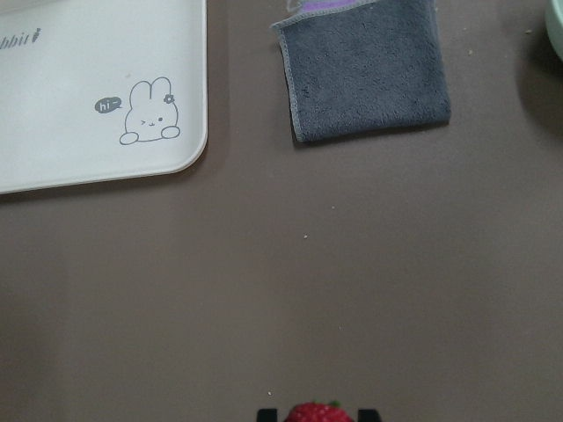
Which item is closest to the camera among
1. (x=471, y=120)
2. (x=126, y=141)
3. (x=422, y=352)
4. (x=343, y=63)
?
(x=422, y=352)

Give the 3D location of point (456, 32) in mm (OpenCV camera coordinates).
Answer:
(142, -146, 332)

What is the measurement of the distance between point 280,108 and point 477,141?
16.0 cm

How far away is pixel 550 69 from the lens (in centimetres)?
30.9

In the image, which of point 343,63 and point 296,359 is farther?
point 343,63

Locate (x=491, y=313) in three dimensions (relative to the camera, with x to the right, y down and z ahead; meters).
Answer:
(0.145, 0.072, 0.283)

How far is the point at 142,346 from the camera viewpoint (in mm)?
333

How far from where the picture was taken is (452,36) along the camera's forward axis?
1.089 feet

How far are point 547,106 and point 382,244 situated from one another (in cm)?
16.1

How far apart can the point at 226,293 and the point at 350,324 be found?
10.1 centimetres

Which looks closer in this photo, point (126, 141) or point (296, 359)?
point (296, 359)

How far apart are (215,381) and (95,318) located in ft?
0.394

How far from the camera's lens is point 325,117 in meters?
0.324

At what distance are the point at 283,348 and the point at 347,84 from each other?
0.215 m

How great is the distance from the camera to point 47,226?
1.241 ft

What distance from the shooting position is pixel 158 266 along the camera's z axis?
13.59 inches

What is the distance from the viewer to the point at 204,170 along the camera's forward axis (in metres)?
0.355

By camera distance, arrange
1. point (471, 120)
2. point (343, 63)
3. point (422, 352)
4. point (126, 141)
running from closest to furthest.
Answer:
point (422, 352), point (471, 120), point (343, 63), point (126, 141)

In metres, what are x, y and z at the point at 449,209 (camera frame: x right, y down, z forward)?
(0.125, 0.000, 0.304)

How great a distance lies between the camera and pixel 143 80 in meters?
0.389

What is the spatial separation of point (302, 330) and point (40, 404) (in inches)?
9.14

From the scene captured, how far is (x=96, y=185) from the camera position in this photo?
37.7cm

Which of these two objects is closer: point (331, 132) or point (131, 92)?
point (331, 132)
